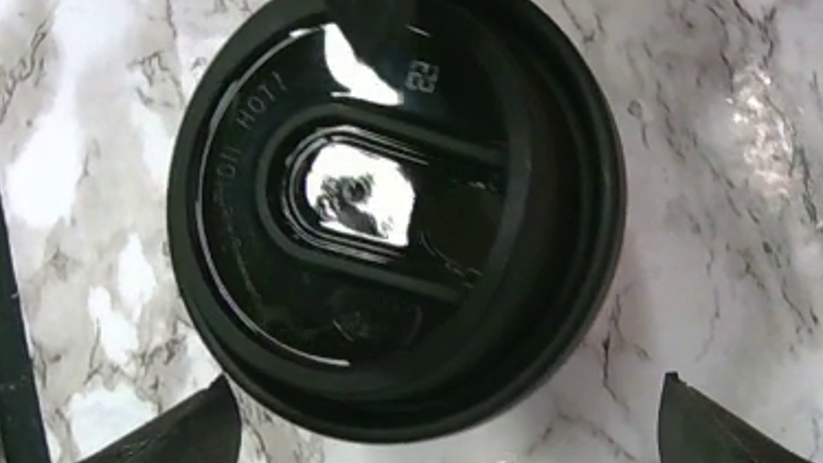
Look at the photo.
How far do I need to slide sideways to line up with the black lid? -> left 7 mm
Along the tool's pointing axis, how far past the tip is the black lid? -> around 20 mm
